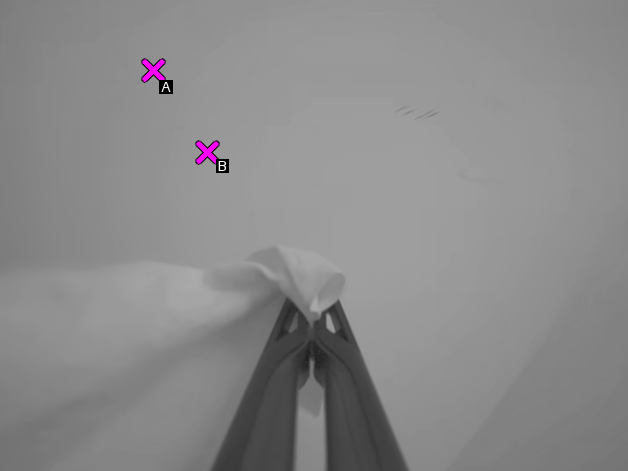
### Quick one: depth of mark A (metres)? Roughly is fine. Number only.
0.26

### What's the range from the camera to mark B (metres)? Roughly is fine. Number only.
0.27

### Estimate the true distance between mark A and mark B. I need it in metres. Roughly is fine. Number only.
0.08

